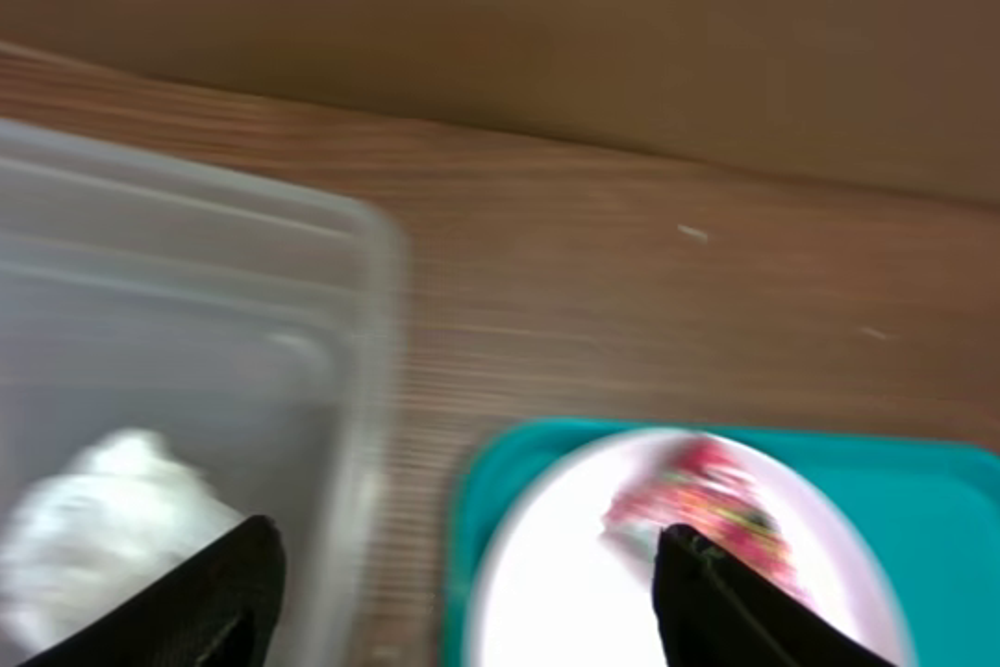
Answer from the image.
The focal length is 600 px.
The remaining forward travel before the fingers are even with the plate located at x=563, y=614 is 4.3 inches.
Measured sideways from the fingers, the position of the plate is 1.6 inches to the right.
